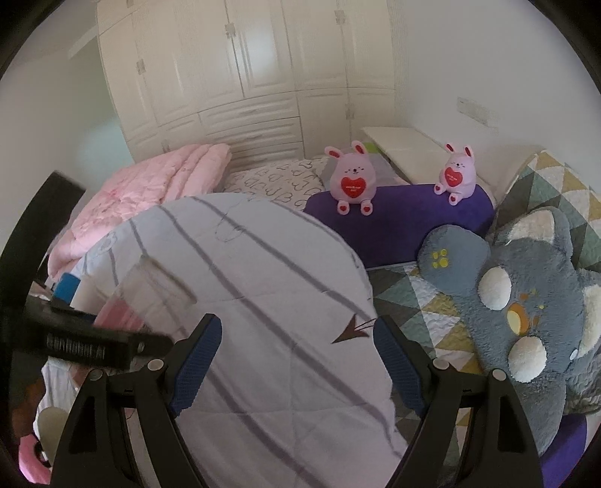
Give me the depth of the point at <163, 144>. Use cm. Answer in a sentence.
In this image, the depth of the point at <163, 144> is roughly 161.1 cm.
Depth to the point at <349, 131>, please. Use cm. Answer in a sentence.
The camera sees the point at <349, 131> at a depth of 165.1 cm.
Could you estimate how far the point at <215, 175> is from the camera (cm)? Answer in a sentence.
The distance from the camera to the point at <215, 175> comes out to 110.7 cm.
